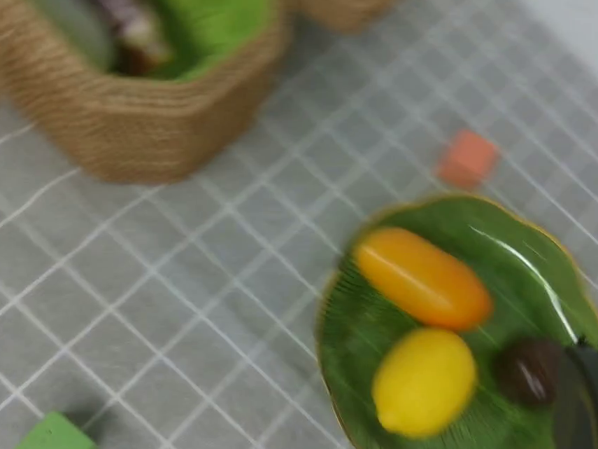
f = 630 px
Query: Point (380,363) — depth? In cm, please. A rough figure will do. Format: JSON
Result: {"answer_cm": 50}
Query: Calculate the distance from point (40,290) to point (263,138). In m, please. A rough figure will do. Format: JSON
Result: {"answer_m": 0.22}
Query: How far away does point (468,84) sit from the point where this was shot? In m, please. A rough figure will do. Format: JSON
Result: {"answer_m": 0.64}
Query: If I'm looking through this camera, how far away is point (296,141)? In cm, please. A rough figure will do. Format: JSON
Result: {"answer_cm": 57}
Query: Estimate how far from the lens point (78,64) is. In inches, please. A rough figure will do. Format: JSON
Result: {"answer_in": 16}
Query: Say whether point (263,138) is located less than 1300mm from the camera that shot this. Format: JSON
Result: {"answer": true}
